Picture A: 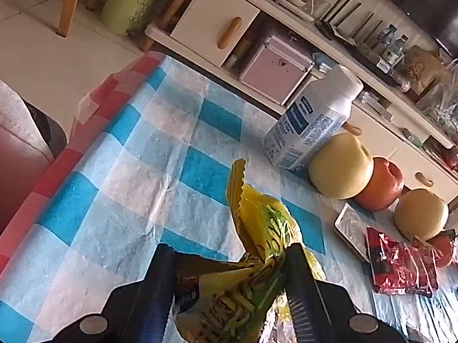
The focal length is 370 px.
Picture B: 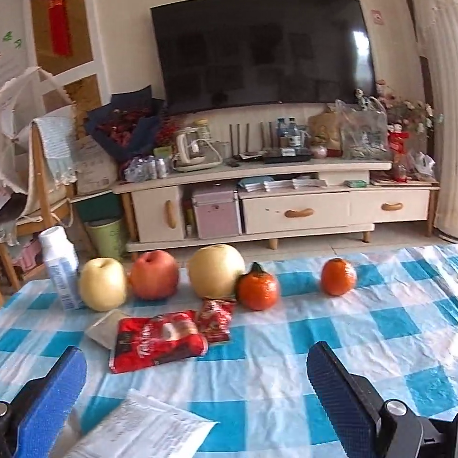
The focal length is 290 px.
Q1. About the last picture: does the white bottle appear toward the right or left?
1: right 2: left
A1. 2: left

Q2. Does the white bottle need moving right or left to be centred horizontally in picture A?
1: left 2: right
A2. 1: left

